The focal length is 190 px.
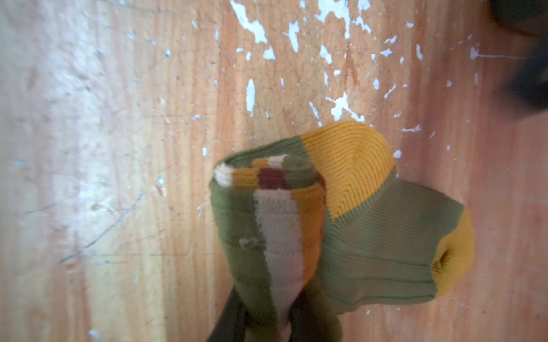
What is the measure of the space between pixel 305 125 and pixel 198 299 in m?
0.103

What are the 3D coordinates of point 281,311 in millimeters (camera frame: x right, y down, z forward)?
(5, 45, 63)

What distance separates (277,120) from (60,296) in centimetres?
11.5

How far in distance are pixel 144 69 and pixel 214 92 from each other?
0.094 ft

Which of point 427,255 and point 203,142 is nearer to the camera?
point 203,142

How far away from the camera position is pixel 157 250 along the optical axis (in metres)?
0.087

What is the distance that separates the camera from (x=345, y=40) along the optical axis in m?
0.116

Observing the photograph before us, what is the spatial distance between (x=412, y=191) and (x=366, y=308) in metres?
0.090

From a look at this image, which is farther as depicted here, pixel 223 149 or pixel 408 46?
pixel 408 46

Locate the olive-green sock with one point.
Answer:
[380, 236]

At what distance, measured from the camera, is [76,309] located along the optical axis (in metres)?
0.077

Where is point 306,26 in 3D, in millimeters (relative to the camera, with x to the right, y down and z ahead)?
(22, -72, 105)

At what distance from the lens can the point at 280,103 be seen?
0.103 meters

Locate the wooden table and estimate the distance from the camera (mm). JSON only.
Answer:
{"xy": [118, 148], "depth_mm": 78}

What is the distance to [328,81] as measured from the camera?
0.373ft

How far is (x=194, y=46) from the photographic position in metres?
0.085

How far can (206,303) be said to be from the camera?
0.097 meters

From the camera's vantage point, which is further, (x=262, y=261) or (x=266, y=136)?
(x=266, y=136)

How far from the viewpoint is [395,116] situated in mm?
138
